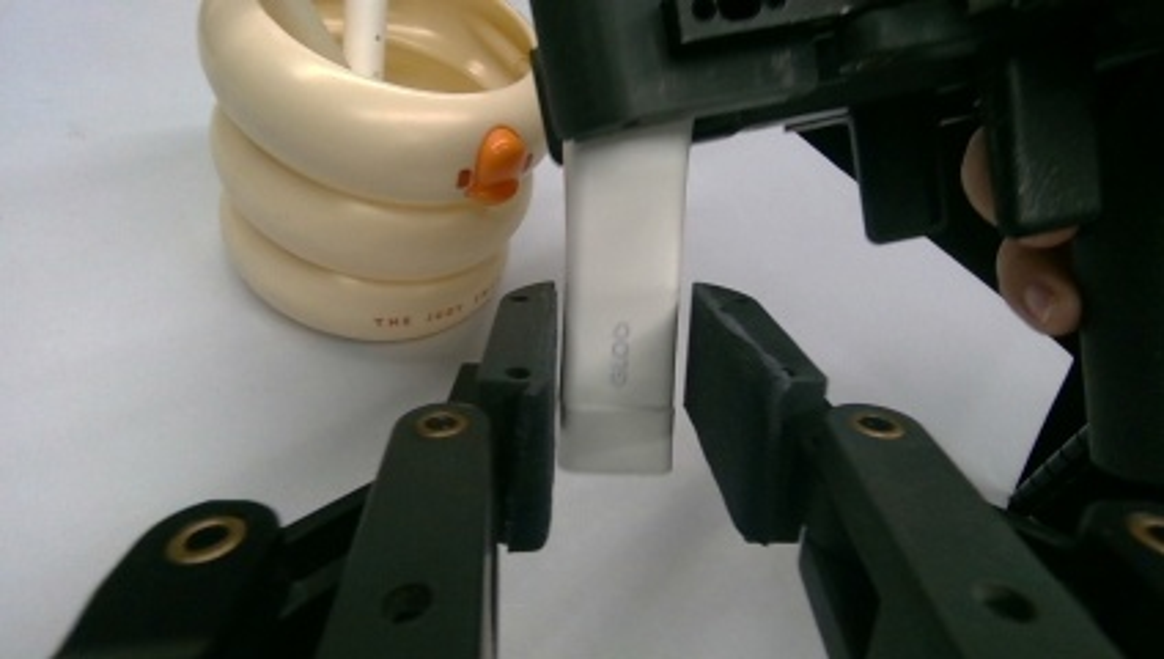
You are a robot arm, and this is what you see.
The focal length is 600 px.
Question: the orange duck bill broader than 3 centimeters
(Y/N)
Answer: N

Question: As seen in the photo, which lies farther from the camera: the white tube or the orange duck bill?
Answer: orange duck bill

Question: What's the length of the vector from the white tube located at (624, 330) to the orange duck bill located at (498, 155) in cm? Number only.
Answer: 8.4

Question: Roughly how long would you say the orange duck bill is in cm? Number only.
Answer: 2.1

